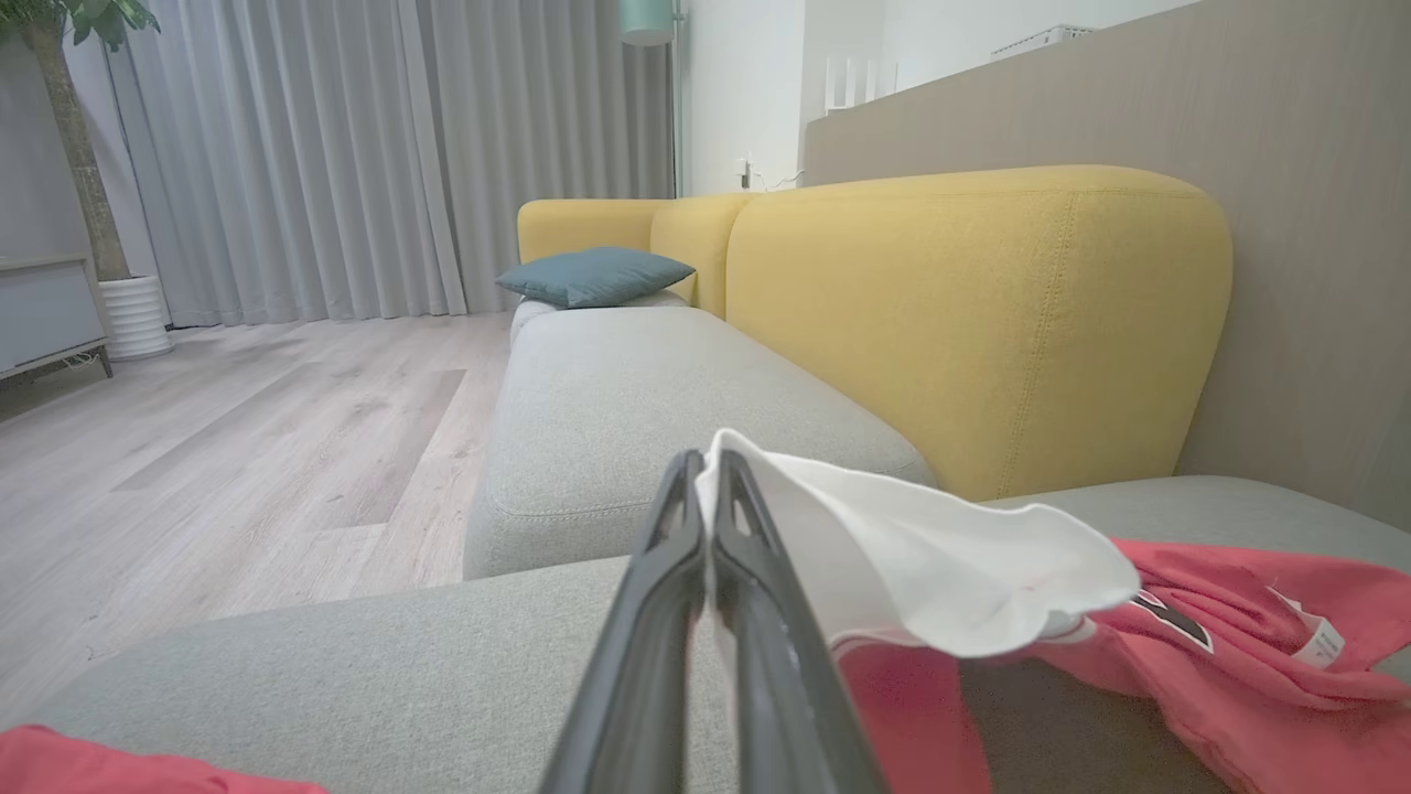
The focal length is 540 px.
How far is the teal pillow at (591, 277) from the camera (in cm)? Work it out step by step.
True span ≈ 65.0 cm
Edges: (496, 282), (693, 273)
Apparent span = √((693 - 496)² + (282 - 273)²) = 197 px
Distance = focal length × true span / apparent span = 540 × 65.0 / 197 = 178.2 cm
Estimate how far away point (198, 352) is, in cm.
250.9
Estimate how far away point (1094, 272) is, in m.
0.558
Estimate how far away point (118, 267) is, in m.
2.321
